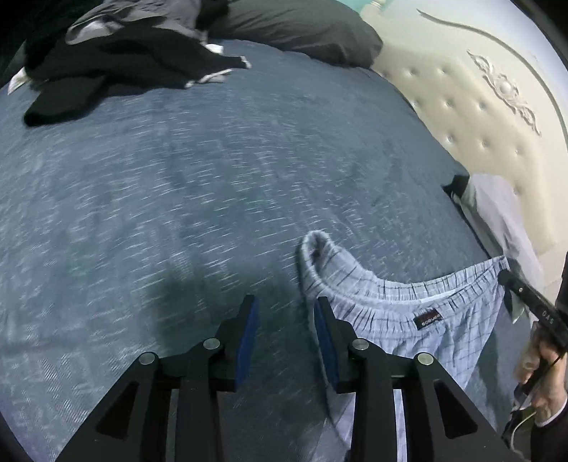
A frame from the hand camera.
Q1. What is the depth value of the blue bedspread at 176,177?
A1. Roughly 16.0 centimeters from the viewpoint.

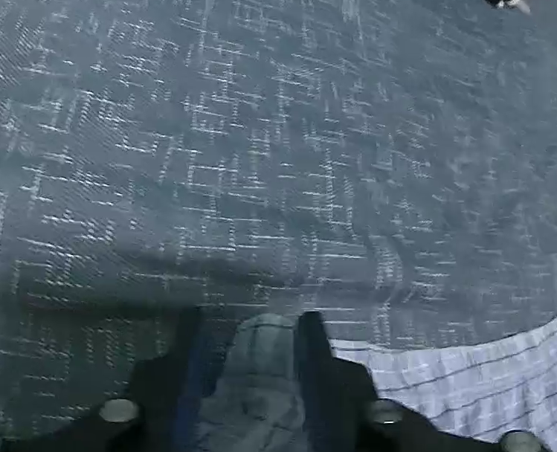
Q2. What is the depth value of the shorts at 509,386?
A2. Roughly 18.7 centimeters from the viewpoint.

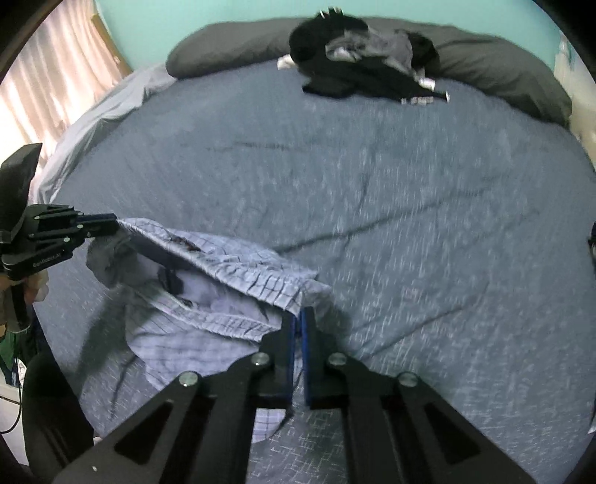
Q3. What is the depth value of the bed at 410,223?
A3. Roughly 25.5 centimeters from the viewpoint.

